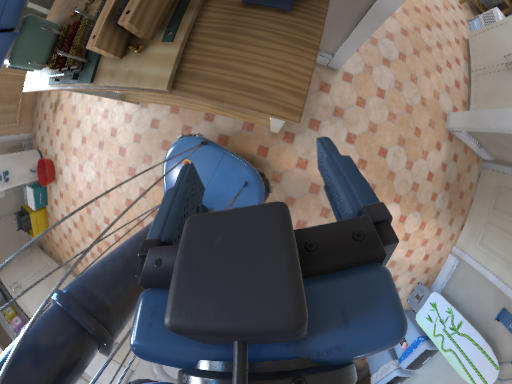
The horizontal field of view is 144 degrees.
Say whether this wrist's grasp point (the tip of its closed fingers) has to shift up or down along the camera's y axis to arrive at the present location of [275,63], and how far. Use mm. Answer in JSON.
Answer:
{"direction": "up", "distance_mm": 210}

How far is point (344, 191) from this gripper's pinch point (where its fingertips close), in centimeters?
7.7

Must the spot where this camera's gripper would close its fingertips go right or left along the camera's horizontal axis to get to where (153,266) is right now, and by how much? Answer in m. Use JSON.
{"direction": "left", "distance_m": 0.043}

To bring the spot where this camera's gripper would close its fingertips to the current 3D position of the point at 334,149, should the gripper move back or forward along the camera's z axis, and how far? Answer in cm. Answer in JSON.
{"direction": "back", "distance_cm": 3.1}

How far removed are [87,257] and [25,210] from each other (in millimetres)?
1017

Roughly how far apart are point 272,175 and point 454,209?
5.375 feet

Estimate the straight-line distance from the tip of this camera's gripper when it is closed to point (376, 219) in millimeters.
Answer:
101

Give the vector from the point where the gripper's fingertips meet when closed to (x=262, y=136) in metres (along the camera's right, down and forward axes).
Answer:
(0.038, -0.307, 1.024)

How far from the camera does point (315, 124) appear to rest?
3.738 ft

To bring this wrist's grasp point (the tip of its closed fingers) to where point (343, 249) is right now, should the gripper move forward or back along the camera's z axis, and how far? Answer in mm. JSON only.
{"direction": "back", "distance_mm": 94}

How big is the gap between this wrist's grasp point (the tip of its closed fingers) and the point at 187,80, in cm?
29.2

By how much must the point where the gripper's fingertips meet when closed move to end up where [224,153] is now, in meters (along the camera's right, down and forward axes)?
(-0.150, -0.162, 0.797)

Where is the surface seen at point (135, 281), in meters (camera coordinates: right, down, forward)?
(-0.304, 0.226, 0.419)

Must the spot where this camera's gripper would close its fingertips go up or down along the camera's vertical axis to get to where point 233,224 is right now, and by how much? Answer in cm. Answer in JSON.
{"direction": "down", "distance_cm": 3.0}

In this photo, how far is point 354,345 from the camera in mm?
39

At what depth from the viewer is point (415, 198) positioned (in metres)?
1.186

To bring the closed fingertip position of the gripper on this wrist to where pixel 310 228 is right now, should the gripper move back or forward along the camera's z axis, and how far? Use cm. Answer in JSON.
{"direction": "back", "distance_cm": 8.4}

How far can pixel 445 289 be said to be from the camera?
1169mm

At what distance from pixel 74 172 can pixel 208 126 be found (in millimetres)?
1397

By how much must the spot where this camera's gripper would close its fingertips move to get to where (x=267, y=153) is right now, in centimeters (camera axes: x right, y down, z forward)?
(6.8, -20.8, 104.6)
